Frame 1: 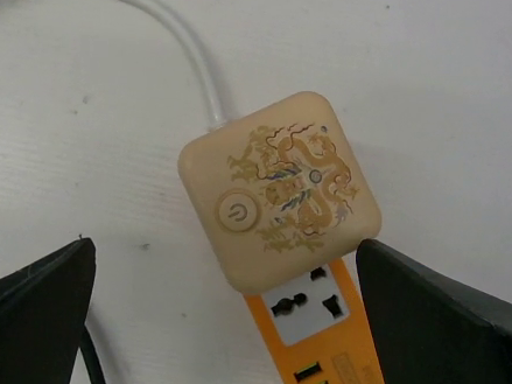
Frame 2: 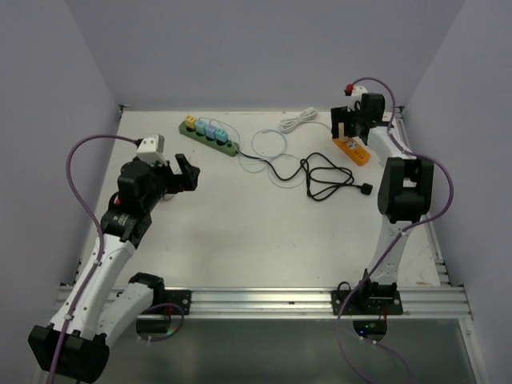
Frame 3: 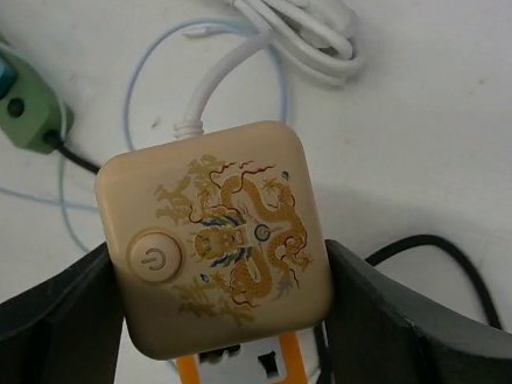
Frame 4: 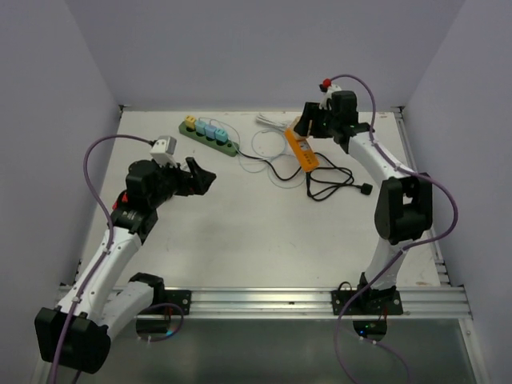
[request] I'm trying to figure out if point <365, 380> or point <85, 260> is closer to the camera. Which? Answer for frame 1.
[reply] That would be point <85, 260>.
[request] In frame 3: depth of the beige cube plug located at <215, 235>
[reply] That's 4.6 inches.
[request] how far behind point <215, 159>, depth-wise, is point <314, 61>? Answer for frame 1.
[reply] Something like 3.7 inches.
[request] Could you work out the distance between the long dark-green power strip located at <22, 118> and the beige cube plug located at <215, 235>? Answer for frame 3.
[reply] Around 11.8 inches, point to point.
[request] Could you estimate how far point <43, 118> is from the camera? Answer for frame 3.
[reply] Around 13.6 inches.
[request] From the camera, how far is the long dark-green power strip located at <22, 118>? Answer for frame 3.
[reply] The depth is 13.8 inches.
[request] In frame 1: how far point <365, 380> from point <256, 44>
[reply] Somewhere around 6.9 inches.
